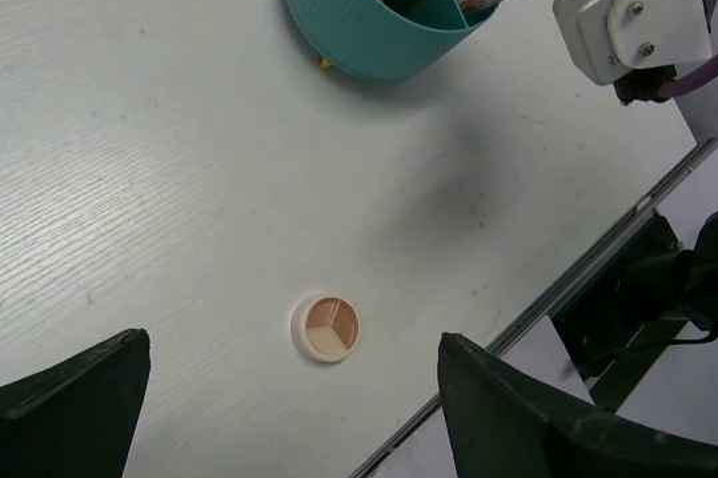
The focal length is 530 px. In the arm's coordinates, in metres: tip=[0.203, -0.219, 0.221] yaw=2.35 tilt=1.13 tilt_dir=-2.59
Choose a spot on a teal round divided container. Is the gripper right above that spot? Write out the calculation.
Teal round divided container: at (382, 45)
Spot straight below the gripper: (164, 364)
Offset right in the picture ≈ 0.121 m
Offset up in the picture ≈ 0.215 m
Picture right, in the arm's axes = (cos(yaw), sin(yaw)) = (cos(2.35), sin(2.35)) = (-0.703, 0.711)
Picture up, in the arm's axes = (-sin(yaw), cos(yaw)) = (-0.711, -0.703)
Move = offset right × picture right + offset up × picture up = 0.121 × (-0.703, 0.711) + 0.215 × (-0.711, -0.703) = (-0.238, -0.065) m
New position = tip + move = (0.203, -0.219) + (-0.238, -0.065) = (-0.035, -0.284) m
Length of the move = √((-0.238)² + (-0.065)²) = 0.247 m
Lined up (within 0.02 m)? 0.247 ≥ 0.02, so no
